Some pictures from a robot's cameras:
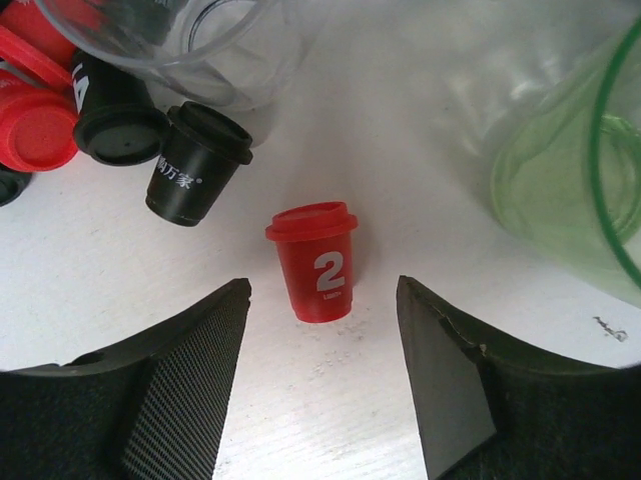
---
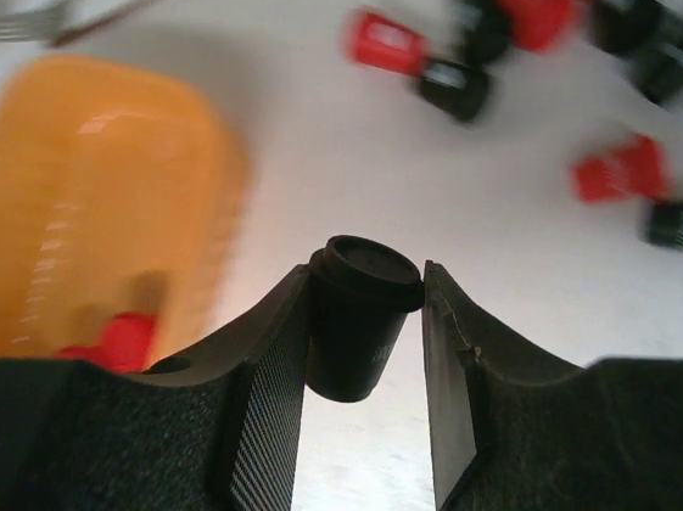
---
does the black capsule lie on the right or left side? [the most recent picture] right
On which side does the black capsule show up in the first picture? left
